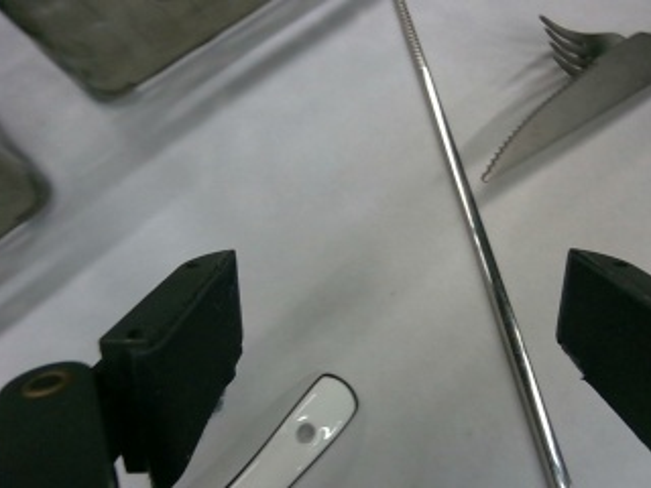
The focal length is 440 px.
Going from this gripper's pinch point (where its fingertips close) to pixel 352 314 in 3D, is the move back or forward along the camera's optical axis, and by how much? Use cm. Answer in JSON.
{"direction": "forward", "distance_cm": 4.5}

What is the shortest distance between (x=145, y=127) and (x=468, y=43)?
5.07 inches

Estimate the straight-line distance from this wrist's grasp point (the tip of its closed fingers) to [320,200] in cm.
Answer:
6.0

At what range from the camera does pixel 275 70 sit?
169mm

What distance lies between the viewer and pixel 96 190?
0.527ft

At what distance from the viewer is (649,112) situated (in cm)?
17.3

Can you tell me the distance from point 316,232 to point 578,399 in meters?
0.115

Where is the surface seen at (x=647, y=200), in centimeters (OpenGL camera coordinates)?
(13.1, 1.8, -16.7)

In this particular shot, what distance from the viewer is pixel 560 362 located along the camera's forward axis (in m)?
0.157

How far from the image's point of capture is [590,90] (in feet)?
0.515

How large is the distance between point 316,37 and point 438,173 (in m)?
0.071

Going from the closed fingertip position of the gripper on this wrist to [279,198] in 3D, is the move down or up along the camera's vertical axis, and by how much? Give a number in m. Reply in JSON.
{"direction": "up", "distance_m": 0.024}

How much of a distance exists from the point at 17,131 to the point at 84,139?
22mm

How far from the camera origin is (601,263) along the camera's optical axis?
83 millimetres

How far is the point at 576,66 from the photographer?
17.2 centimetres

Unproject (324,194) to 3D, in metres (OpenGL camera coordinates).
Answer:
(0.000, 0.018, -0.163)

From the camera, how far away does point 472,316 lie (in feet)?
0.519

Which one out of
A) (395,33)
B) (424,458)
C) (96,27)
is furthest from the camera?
(395,33)

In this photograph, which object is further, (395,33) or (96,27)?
(395,33)

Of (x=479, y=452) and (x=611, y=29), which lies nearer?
(x=479, y=452)

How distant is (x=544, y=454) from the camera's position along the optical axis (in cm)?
15.2

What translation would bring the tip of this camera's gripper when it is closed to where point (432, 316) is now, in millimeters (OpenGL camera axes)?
(19, -19, -46)

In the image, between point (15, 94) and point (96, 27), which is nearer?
point (96, 27)

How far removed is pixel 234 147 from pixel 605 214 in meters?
0.146

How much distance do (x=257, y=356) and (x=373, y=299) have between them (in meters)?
0.045

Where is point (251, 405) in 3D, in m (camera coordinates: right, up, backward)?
(-0.025, -0.055, -0.152)

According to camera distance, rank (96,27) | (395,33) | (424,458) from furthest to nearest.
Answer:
(395,33), (424,458), (96,27)
